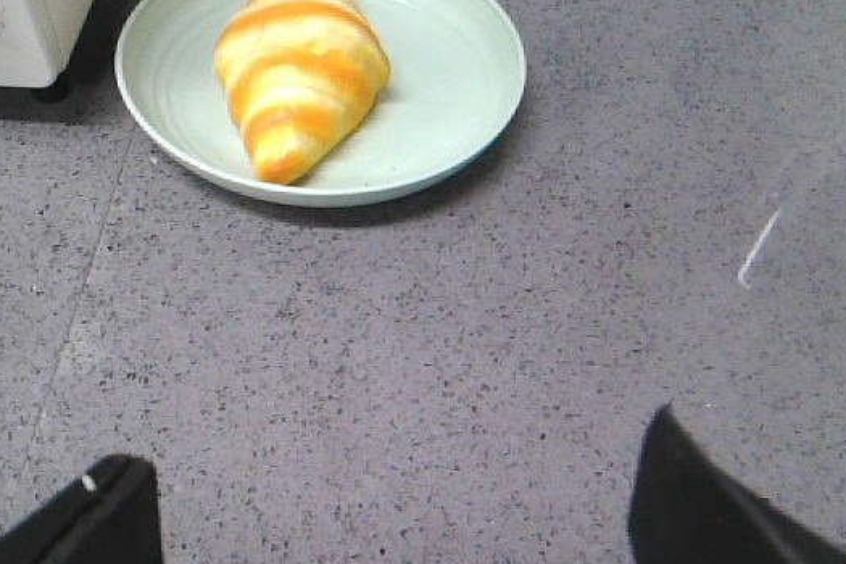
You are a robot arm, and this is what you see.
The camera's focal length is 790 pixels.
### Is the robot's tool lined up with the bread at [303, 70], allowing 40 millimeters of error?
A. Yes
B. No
B.

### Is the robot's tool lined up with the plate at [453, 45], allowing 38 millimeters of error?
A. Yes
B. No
B.

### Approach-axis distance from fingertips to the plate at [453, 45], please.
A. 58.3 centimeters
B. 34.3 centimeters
B.

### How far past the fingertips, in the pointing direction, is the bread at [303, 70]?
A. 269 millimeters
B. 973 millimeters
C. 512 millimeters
A.

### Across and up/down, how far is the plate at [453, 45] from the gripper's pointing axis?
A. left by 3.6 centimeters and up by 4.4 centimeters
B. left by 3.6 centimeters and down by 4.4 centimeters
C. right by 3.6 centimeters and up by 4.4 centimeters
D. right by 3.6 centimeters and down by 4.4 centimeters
C.

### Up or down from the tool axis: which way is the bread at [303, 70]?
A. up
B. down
A.

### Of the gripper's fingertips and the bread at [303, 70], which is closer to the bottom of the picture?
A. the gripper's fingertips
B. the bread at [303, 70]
A.

